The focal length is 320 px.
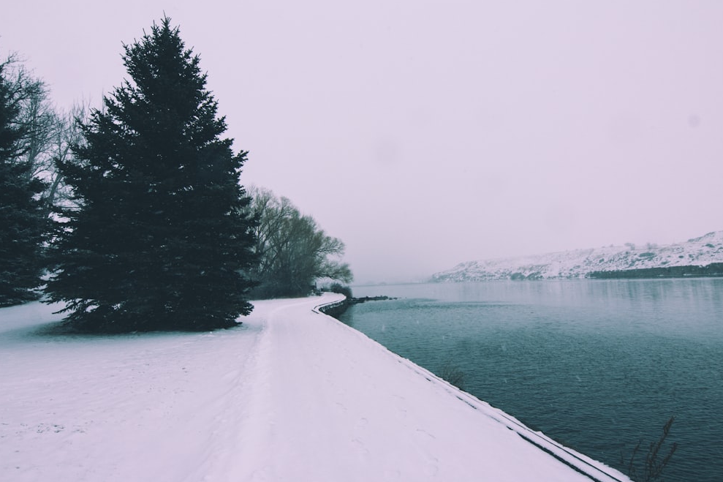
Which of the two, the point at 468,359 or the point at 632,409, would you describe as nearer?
the point at 632,409

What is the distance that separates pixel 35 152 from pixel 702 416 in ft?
120

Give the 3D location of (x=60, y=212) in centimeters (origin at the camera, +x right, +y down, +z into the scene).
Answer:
(-1085, -102, 1174)

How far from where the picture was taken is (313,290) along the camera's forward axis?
49.8 meters

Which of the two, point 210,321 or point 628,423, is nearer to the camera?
point 628,423

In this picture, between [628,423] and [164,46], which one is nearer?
[628,423]

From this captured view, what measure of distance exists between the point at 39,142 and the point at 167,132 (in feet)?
58.3

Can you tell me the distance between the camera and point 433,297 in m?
78.1

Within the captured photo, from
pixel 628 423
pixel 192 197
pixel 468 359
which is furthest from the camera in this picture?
pixel 468 359

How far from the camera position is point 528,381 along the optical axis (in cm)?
1205

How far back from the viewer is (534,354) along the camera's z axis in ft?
52.5

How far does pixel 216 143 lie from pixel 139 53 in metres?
4.79

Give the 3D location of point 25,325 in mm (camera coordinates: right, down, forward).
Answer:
(-14030, 3517, 13596)

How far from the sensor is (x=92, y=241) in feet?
38.5

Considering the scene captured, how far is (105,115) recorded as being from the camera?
13.1 meters

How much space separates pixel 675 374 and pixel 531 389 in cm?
651

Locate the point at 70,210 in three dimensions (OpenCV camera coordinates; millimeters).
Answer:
(-10885, -1141, 12189)

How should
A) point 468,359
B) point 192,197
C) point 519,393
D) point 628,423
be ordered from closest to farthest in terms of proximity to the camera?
1. point 628,423
2. point 519,393
3. point 192,197
4. point 468,359

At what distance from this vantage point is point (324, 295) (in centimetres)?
5067

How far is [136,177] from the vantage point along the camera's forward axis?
11930 millimetres

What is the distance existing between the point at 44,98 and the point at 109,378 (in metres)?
25.4

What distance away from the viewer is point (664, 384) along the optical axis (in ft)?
37.9

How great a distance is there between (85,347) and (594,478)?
1290 centimetres
